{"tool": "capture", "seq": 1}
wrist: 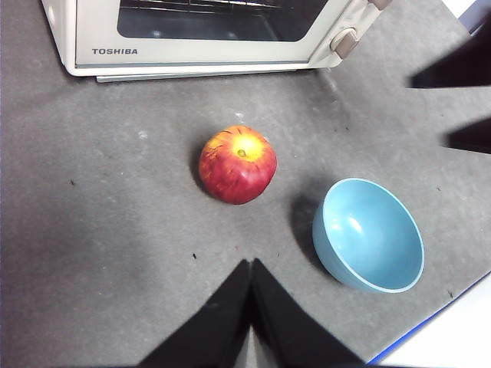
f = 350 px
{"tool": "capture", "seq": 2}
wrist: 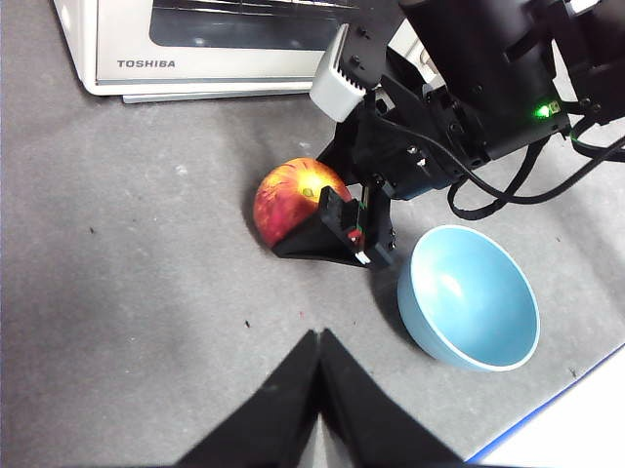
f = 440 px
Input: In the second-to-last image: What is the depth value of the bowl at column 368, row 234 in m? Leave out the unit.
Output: 0.404
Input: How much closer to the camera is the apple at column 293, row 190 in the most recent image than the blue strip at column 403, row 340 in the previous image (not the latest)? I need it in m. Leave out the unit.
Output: 0.054
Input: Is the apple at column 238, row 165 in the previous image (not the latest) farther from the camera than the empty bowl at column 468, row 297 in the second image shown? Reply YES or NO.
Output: NO
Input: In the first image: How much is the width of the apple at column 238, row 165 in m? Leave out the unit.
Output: 0.078
